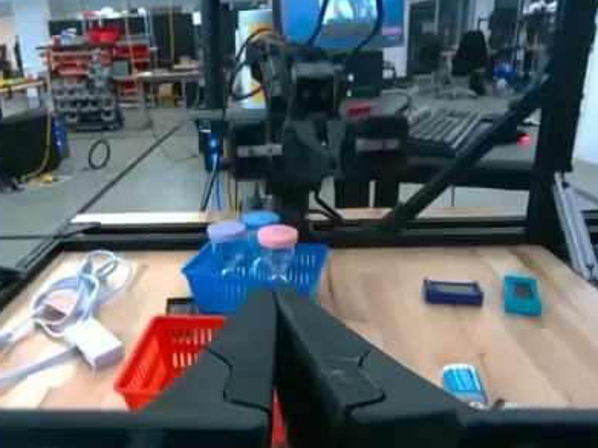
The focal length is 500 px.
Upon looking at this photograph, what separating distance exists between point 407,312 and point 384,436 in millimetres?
554

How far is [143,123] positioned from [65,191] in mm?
1718

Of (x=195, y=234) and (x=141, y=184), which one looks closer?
(x=195, y=234)

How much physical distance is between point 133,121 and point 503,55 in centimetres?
364.4

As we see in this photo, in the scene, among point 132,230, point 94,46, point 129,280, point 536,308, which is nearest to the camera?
point 536,308

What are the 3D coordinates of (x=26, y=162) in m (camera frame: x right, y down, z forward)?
(-2.385, -0.537, 4.045)

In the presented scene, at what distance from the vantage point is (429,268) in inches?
27.42

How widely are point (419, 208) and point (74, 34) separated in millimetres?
4859

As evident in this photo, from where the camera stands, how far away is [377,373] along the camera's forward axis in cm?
6.8

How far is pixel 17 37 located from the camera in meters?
4.467

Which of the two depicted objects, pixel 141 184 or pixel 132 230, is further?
pixel 141 184

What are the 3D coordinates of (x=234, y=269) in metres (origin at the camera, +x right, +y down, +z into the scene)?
(-0.075, 0.053, 0.570)

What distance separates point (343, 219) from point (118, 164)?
4067 mm

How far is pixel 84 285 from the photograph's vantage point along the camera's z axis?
1.919ft

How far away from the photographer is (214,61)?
3.791 feet

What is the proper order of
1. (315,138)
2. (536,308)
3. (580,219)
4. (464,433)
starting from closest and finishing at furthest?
(464,433), (315,138), (536,308), (580,219)

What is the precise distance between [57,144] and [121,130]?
3.409ft

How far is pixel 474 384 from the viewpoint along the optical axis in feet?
1.403

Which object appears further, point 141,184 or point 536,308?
point 141,184

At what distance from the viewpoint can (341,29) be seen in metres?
1.244

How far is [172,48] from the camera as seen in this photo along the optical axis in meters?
4.823

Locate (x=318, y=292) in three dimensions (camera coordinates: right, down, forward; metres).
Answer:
(0.022, 0.085, 0.628)

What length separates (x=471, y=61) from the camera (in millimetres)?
4275
